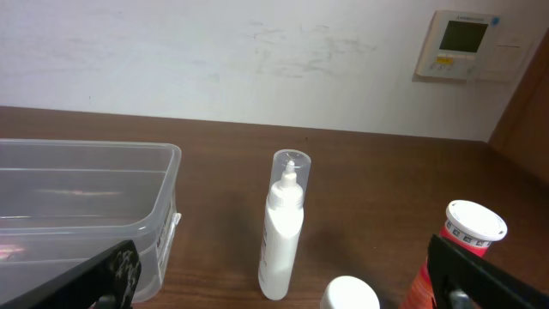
Is the small white-capped bottle seen at column 292, row 161 on the gripper's right or left side?
right
Project the fingertip-to-small white-capped bottle seen at column 292, row 161 vector onto the approach axis: how long is it? No need to be exact.
about 5 inches
